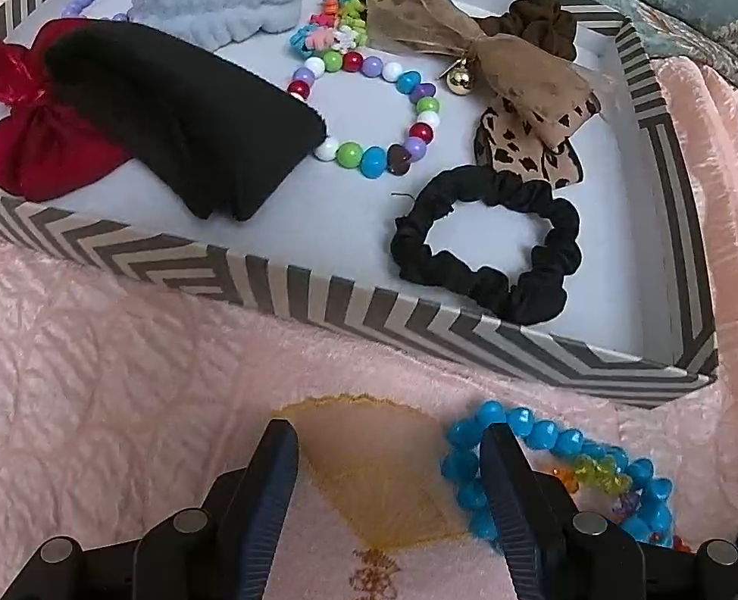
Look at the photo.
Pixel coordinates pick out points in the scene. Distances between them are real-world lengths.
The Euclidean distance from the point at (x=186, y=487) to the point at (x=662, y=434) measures 6.2 in.
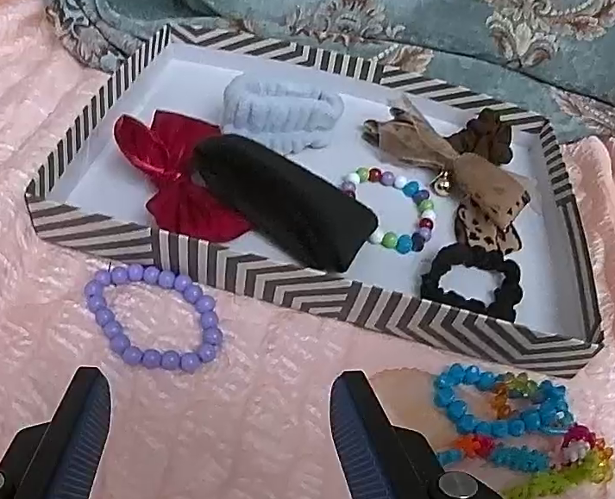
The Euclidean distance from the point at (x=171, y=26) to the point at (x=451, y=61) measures 10.0 in.
